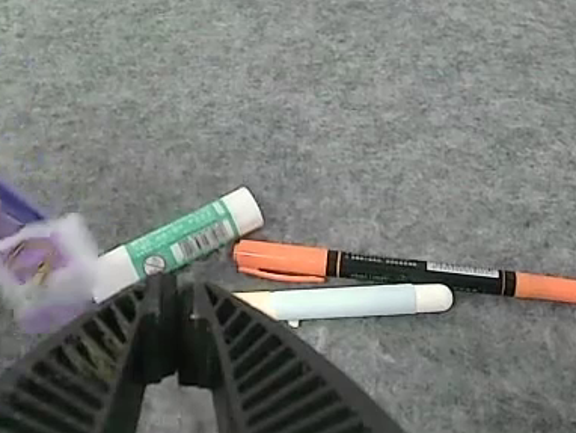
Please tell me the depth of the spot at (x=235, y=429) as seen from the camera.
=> 9.6 cm.
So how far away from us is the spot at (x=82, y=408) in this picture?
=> 9.2 cm.
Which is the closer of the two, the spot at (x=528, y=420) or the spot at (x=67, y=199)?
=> The spot at (x=528, y=420).
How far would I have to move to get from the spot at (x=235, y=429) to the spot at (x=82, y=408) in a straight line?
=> 2.1 cm.
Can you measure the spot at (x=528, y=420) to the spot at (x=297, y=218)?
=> 11.6 cm.
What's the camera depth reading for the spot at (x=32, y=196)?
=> 33.2 cm.
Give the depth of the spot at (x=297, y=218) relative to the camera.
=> 30.8 cm.
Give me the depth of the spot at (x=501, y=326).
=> 27.6 cm.
